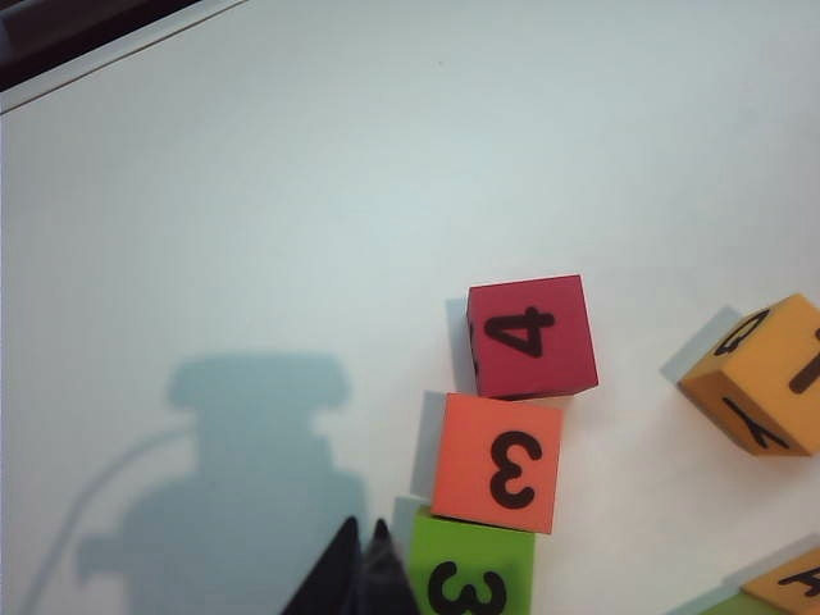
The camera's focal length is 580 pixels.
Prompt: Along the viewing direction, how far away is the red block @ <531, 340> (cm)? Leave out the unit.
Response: 25.5

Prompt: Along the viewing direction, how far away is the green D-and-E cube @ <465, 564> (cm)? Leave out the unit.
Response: 23.5

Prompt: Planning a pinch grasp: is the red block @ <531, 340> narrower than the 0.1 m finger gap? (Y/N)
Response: Y

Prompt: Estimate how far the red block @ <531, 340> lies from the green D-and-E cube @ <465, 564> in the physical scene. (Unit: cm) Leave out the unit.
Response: 9.6

